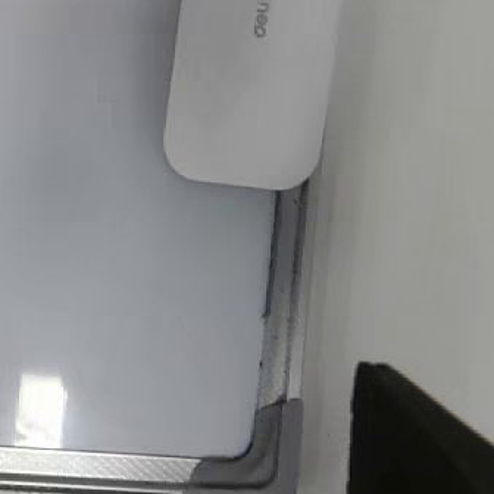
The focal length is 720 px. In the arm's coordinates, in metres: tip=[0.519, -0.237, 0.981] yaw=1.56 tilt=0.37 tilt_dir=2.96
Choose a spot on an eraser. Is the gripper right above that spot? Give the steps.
Eraser: pixel (259, 59)
Spot straight below the gripper: (122, 299)
Error right in the image: about 0.055 m
Error up in the image: about 0.097 m
Image right, in the arm's axes = (cos(yaw), sin(yaw)) = (cos(1.56), sin(1.56)) = (0.011, 1.000)
Image up, in the arm's axes = (-sin(yaw), cos(yaw)) = (-1.000, 0.011)
Move = error right * image right + error up * image up = 0.055 * (0.011, 1.000) + 0.097 * (-1.000, 0.011) = (-0.096, 0.056) m
Target = tip + move = (0.519, -0.237) + (-0.096, 0.056) = (0.423, -0.181) m
Length of the move = sqrt((-0.096)^2 + 0.056^2) = 0.111 m
Lined up (within 0.02 m)? 0.111 >= 0.02, so no
